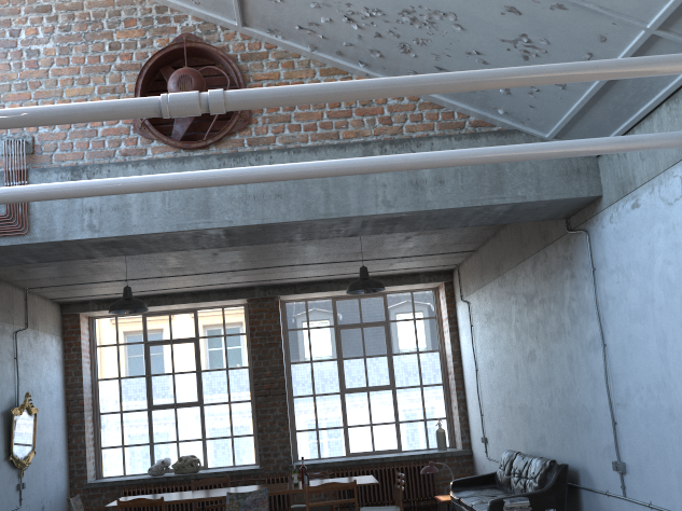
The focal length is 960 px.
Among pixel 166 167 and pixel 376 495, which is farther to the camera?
pixel 376 495

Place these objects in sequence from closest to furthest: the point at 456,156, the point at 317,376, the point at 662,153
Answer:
1. the point at 456,156
2. the point at 662,153
3. the point at 317,376

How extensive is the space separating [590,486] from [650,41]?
505cm

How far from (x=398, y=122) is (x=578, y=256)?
2283 millimetres

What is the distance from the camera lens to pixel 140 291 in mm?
15782

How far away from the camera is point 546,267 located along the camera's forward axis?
1057 cm

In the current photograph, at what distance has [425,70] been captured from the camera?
8.08 metres

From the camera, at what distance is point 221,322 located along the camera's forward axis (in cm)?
1731

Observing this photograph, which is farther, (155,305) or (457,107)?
(155,305)

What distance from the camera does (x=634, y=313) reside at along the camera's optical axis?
800 centimetres

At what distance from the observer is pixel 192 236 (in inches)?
340

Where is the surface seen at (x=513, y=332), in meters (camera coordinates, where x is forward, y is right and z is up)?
(12.46, 2.22, -0.99)

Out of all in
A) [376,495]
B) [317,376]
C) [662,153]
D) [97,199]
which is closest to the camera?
[662,153]

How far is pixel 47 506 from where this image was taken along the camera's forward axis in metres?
14.6

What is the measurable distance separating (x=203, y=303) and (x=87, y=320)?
220cm

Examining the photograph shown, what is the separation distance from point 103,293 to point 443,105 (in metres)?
8.75

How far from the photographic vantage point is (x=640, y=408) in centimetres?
806

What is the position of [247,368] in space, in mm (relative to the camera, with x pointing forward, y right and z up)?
(17190, -1691, -2026)

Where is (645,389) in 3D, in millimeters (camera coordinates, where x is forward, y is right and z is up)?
(7894, 2474, -1088)

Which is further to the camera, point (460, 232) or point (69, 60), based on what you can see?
point (460, 232)

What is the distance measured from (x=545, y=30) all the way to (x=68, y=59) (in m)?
4.39

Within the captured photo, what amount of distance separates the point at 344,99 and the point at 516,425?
9.57 m

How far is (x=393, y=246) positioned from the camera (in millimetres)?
13440
